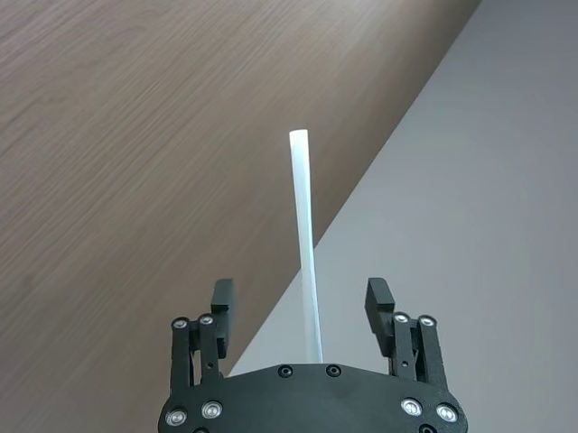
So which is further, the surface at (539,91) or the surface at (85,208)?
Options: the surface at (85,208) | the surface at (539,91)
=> the surface at (539,91)
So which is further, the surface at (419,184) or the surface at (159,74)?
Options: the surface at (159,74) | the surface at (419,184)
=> the surface at (419,184)
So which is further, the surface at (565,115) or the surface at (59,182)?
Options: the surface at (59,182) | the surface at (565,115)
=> the surface at (565,115)
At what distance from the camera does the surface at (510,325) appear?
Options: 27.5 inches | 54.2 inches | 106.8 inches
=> 27.5 inches
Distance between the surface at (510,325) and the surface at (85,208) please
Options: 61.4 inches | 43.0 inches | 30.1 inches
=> 30.1 inches
